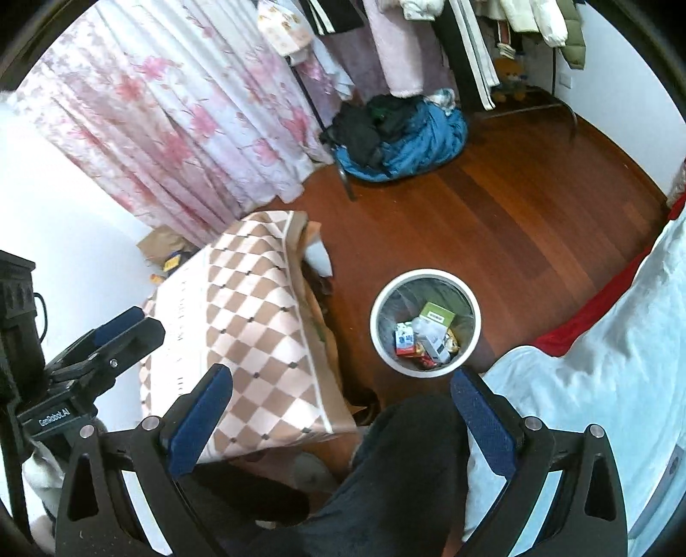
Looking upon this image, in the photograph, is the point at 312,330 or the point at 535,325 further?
the point at 535,325

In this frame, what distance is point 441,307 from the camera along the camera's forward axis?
0.658 meters

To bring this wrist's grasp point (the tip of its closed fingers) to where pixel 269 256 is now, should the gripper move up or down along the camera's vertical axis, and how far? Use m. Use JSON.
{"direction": "up", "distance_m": 0.113}

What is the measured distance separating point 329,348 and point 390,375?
0.969 ft

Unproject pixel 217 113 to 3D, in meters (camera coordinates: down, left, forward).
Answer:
(-0.711, 0.493, 0.797)

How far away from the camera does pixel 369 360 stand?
0.821 m

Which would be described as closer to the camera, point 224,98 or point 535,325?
point 535,325

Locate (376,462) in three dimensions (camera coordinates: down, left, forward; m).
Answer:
(0.238, -0.050, 0.310)

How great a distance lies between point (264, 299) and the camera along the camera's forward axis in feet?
1.699

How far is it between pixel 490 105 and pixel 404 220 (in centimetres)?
60.3

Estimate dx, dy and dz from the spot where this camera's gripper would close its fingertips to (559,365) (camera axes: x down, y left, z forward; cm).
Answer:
(4.9, -25.3, 9.1)

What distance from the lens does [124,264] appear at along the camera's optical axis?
1042mm

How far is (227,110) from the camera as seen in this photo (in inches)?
31.54

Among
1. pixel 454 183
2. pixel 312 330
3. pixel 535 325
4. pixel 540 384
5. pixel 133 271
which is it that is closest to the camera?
pixel 540 384

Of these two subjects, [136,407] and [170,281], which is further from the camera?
[136,407]

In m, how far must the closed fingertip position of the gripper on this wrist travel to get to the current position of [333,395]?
0.336

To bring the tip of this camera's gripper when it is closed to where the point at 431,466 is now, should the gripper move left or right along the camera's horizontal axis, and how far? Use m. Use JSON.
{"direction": "right", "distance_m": 0.116}

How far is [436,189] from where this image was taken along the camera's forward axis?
0.986m

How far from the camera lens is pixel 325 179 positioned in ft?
4.147

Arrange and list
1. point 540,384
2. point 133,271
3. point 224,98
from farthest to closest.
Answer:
point 133,271, point 224,98, point 540,384

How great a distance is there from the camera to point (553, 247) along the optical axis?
2.322 feet

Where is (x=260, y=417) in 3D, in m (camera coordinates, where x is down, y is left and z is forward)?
(0.223, 0.143, 0.417)

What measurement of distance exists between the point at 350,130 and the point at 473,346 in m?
0.896

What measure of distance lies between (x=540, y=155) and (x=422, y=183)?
2.083ft

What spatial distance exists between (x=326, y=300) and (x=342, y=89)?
2.861ft

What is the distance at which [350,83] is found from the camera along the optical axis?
2.734ft

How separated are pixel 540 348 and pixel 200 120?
4.466 feet
